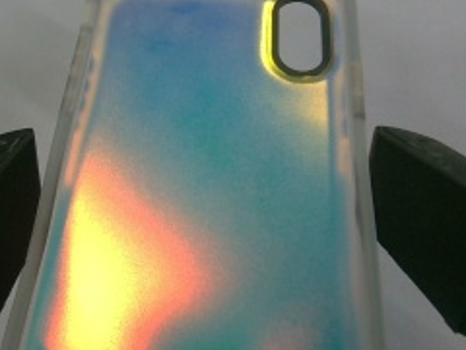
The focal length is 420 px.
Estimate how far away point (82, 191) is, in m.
0.086
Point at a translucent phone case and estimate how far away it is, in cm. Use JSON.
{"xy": [208, 191], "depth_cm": 8.6}
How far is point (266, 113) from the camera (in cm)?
9.3
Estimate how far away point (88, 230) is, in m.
0.084
